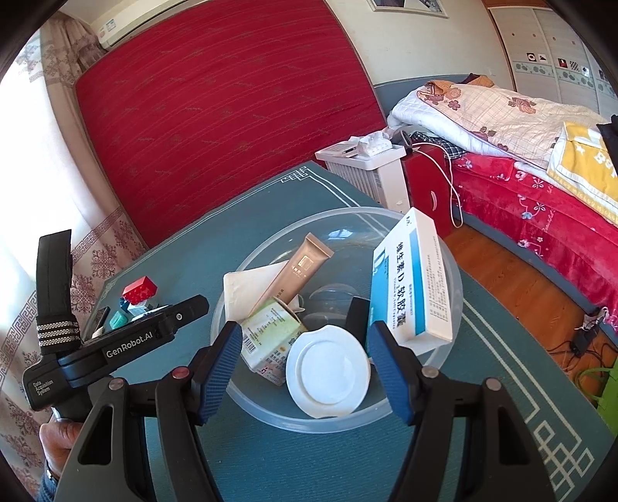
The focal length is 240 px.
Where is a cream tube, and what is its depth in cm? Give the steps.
Location: (312, 253)
Edge pixels: (279, 272), (300, 289)
Span in pixels = √((300 - 279)² + (289 - 272)²) = 27 px
Physical span ≈ 2.4 cm
Distance from the camera = focal length · physical span / span in pixels = 240 · 2.4 / 27 = 21.3 cm
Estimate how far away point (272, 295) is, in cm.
20.9
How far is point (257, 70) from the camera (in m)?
0.980
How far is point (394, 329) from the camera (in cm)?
13.4
